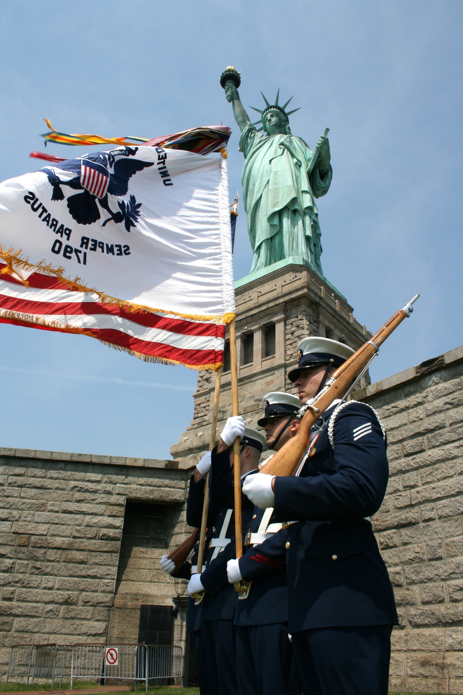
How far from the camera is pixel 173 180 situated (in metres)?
6.34

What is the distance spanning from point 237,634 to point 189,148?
16.5ft

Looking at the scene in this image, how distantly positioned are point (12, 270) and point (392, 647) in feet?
19.4

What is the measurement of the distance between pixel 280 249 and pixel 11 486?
623 inches

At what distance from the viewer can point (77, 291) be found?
549 cm

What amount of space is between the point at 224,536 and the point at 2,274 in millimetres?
3039

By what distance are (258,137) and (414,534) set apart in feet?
77.2

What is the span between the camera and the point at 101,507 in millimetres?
10414

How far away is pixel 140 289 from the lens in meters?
5.71

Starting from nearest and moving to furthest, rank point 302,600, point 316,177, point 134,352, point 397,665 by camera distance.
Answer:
point 302,600 → point 134,352 → point 397,665 → point 316,177

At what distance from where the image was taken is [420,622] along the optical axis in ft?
21.1

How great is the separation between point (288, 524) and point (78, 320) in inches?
125

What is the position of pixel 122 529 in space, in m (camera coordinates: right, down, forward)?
(-1.97, 3.28, 10.40)

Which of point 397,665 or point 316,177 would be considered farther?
point 316,177

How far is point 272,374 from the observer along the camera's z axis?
20.3 metres

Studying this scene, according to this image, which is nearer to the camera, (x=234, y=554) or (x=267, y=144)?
(x=234, y=554)

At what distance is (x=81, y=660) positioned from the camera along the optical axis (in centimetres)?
908

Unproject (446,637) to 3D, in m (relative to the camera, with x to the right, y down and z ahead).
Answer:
(2.28, 3.08, 6.12)

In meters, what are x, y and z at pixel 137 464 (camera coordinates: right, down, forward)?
(-1.77, 2.19, 10.86)

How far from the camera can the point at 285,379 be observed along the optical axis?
754 inches

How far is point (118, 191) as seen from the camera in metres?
5.93

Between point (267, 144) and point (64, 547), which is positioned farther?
point (267, 144)

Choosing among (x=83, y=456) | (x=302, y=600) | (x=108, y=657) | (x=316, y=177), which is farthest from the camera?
(x=316, y=177)
